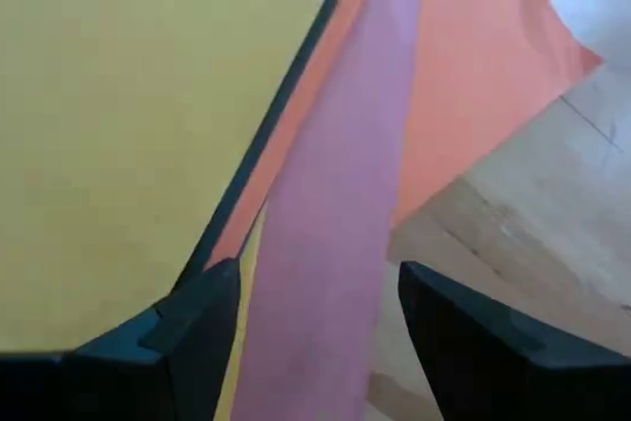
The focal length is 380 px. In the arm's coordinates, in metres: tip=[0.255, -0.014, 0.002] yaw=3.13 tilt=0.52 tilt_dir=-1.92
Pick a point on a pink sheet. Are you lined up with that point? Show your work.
Pink sheet: at (334, 193)
Where the gripper would land: (308, 274)
Error right in the image ≈ 0.010 m
Error up in the image ≈ 0.028 m
Image right, in the arm's axes = (cos(yaw), sin(yaw)) = (cos(3.13), sin(3.13)) = (-1.000, 0.012)
Image up, in the arm's axes = (-sin(yaw), cos(yaw)) = (-0.012, -1.000)
Move = error right × image right + error up × image up = 0.010 × (-1.000, 0.012) + 0.028 × (-0.012, -1.000) = (-0.010, -0.028) m
New position = tip + move = (0.255, -0.014) + (-0.010, -0.028) = (0.245, -0.042) m
Distance to move = √((-0.010)² + (-0.028)²) = 0.030 m
Lined up (within 0.02 m)? 0.030 ≥ 0.02, so no
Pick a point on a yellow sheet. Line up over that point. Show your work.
Yellow sheet: at (90, 99)
Where the gripper would land: (308, 274)
Error right in the image ≈ -0.071 m
Error up in the image ≈ 0.055 m
Image right, in the arm's axes = (cos(yaw), sin(yaw)) = (cos(3.13), sin(3.13)) = (-1.000, 0.012)
Image up, in the arm's axes = (-sin(yaw), cos(yaw)) = (-0.012, -1.000)
Move = error right × image right + error up × image up = -0.071 × (-1.000, 0.012) + 0.055 × (-0.012, -1.000) = (0.070, -0.056) m
New position = tip + move = (0.255, -0.014) + (0.070, -0.056) = (0.325, -0.070) m
Distance to move = √(0.070² + (-0.056)²) = 0.090 m
Lined up to begin with (within 0.02 m)? 0.090 ≥ 0.02, so no
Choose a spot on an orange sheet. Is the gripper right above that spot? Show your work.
Orange sheet: at (500, 54)
Where the gripper would land: (308, 274)
Error right in the image ≈ 0.084 m
Error up in the image ≈ 0.089 m
Image right, in the arm's axes = (cos(yaw), sin(yaw)) = (cos(3.13), sin(3.13)) = (-1.000, 0.012)
Image up, in the arm's axes = (-sin(yaw), cos(yaw)) = (-0.012, -1.000)
Move = error right × image right + error up × image up = 0.084 × (-1.000, 0.012) + 0.089 × (-0.012, -1.000) = (-0.085, -0.088) m
New position = tip + move = (0.255, -0.014) + (-0.085, -0.088) = (0.170, -0.102) m
Distance to move = √((-0.085)² + (-0.088)²) = 0.122 m
Lined up (within 0.02 m)? 0.122 ≥ 0.02, so no
